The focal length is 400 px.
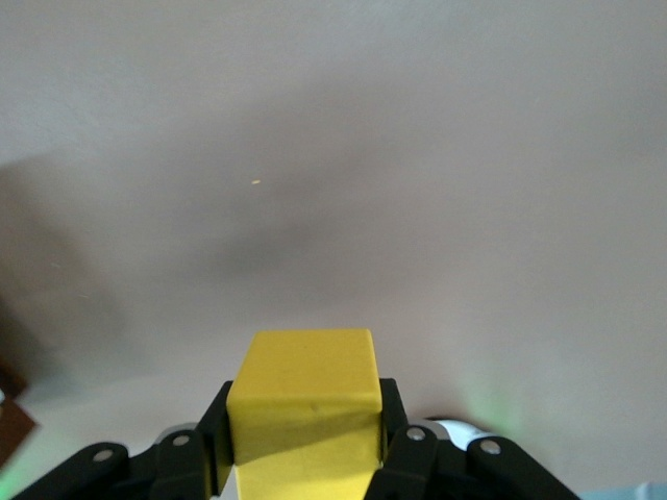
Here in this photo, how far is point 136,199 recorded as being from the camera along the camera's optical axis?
489 mm

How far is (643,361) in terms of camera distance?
565mm

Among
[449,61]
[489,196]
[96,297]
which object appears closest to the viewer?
[449,61]

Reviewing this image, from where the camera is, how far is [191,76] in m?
0.42

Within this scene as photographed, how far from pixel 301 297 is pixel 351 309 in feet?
0.23

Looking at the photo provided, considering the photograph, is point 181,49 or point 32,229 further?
point 32,229

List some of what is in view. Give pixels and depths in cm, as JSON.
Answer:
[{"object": "yellow block", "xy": [302, 401], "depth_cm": 12.4}]

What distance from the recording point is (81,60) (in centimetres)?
41.6

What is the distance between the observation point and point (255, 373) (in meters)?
0.14

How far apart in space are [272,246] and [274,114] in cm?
16.1

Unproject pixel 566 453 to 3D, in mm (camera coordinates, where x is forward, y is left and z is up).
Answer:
(668, -385, -338)

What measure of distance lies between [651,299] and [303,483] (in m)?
0.57

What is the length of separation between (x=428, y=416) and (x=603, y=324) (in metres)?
0.29

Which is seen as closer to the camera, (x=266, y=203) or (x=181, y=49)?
(x=181, y=49)

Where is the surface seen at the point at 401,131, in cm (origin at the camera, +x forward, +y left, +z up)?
(43.3, -7.1, 12.9)

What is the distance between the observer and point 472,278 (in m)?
0.52

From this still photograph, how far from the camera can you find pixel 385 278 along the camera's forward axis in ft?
1.72

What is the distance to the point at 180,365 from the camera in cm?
61.9
